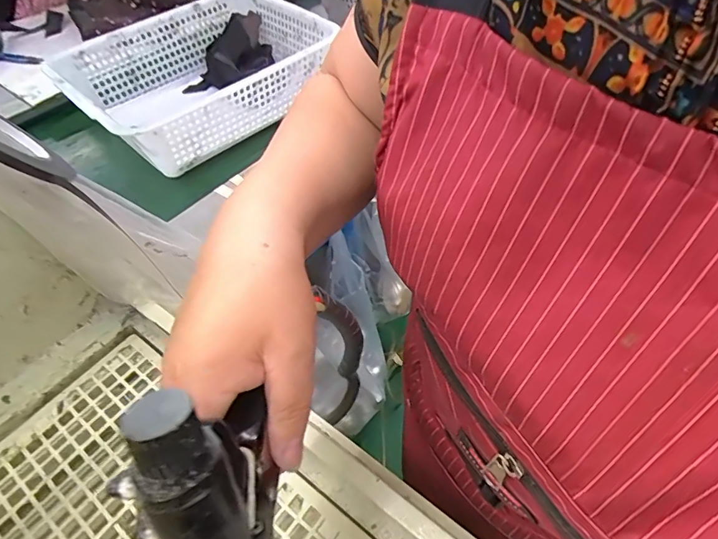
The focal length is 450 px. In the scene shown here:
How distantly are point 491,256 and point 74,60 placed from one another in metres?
0.795

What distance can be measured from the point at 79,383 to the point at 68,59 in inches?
21.61

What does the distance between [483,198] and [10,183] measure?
0.276 metres

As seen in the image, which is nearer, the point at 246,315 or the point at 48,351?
the point at 246,315

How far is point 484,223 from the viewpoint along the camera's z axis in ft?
0.554

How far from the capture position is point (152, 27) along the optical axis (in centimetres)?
77.7

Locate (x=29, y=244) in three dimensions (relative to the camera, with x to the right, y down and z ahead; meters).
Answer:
(-0.268, -0.021, 0.383)

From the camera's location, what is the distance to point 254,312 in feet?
0.664

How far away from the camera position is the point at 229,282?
206mm

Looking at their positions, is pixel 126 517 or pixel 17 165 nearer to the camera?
pixel 17 165

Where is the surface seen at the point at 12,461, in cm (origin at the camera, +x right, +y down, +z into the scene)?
(-27.2, 15.1, 37.7)

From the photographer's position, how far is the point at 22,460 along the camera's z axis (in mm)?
377

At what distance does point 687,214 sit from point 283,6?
2.791ft

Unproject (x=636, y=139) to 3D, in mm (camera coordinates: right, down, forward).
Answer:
(82, -38, 126)

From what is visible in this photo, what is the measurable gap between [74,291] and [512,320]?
41.4cm

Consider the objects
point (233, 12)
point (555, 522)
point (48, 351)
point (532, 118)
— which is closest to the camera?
point (532, 118)

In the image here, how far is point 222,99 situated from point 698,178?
0.620m

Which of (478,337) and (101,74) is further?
(101,74)

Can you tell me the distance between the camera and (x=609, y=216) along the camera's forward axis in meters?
0.141

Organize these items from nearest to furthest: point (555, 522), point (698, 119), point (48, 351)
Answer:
point (698, 119), point (555, 522), point (48, 351)

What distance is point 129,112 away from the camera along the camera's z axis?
800 millimetres

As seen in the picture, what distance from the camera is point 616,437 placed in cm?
15.5

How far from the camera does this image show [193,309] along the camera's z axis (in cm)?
21.0
